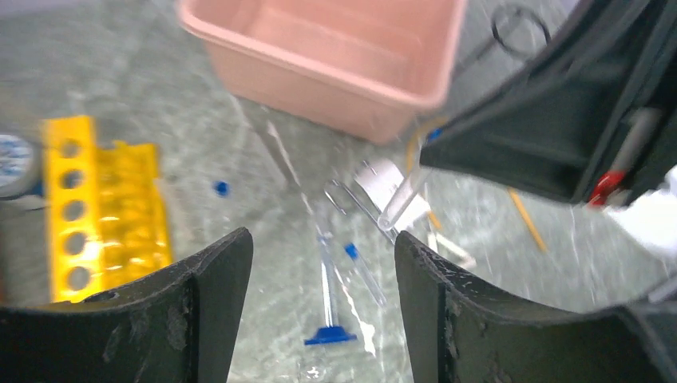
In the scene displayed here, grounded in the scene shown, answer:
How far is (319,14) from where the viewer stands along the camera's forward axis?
0.522 meters

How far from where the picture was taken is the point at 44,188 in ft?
1.217

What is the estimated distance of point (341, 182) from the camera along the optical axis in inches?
18.37

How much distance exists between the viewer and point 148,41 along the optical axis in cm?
48.7

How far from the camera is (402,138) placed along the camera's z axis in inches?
19.86

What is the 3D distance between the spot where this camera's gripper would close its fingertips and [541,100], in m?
0.116

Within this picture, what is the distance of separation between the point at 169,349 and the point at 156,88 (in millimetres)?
477

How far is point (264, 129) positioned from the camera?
473 millimetres

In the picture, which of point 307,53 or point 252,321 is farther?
point 307,53

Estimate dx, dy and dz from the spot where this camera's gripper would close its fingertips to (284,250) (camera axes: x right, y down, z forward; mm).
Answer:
(-59, 53, 277)

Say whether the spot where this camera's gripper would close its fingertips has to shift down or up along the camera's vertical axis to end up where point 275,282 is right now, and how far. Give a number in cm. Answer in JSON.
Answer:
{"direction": "down", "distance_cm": 8.9}

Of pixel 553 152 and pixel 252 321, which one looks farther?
pixel 252 321

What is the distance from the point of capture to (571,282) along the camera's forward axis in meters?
0.475

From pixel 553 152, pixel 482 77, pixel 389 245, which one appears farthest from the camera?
pixel 482 77

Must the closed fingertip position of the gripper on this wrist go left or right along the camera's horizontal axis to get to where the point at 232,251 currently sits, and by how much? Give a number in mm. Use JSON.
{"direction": "left", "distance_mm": 30}

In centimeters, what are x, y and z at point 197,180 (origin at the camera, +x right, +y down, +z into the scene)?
(-17.7, -1.6, 43.5)

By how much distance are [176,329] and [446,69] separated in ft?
1.209

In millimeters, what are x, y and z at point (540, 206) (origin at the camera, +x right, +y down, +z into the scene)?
(300, 19, 505)

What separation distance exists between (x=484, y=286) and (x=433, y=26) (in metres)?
0.473

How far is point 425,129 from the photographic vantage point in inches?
20.28

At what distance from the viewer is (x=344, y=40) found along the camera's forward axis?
1.758 feet

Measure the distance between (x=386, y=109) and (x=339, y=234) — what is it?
0.167 meters

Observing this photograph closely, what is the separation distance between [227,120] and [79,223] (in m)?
0.219

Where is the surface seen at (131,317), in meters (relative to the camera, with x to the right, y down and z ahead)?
(-0.037, 0.022, 0.062)

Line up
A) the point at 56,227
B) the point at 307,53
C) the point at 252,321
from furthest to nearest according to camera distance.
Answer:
the point at 307,53 → the point at 252,321 → the point at 56,227

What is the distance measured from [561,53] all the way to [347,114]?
0.281 meters

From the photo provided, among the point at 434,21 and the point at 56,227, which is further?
the point at 434,21
